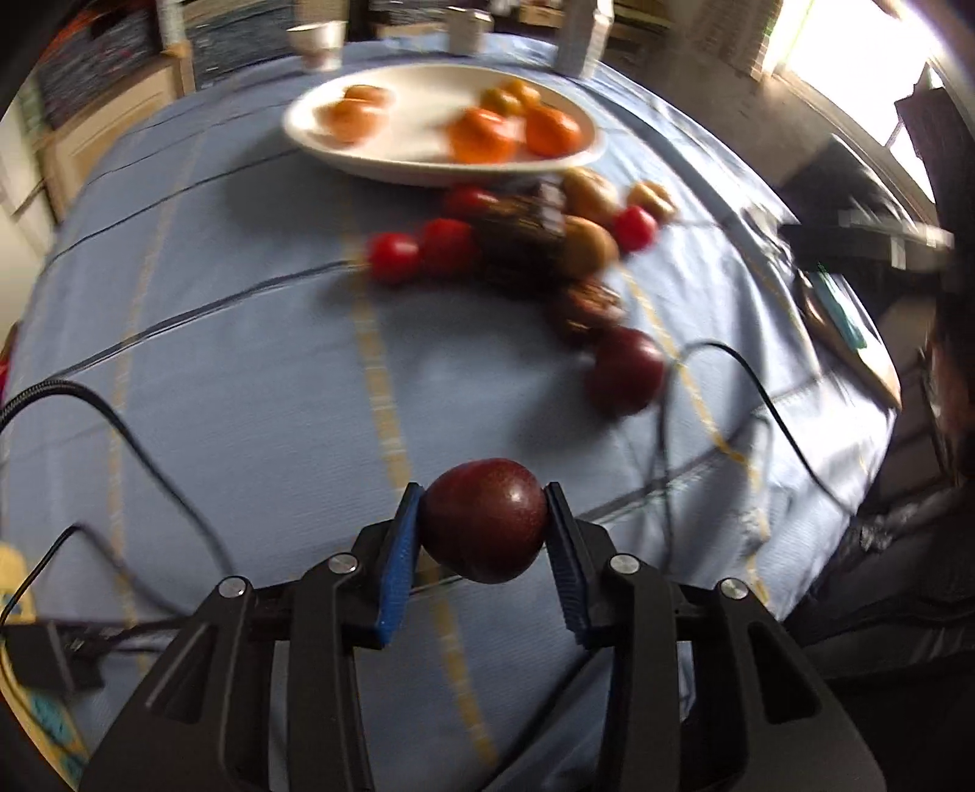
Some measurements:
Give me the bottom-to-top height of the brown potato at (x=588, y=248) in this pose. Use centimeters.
approx. 4.7 cm
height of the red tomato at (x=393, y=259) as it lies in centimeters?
approx. 2.2 cm
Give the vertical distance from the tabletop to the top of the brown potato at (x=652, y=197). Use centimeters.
approx. 2.8 cm
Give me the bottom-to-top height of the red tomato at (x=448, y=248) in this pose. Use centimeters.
approx. 2.5 cm
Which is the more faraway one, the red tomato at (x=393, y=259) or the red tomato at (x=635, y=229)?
the red tomato at (x=635, y=229)
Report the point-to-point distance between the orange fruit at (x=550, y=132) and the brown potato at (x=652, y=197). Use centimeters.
approx. 8.9 cm
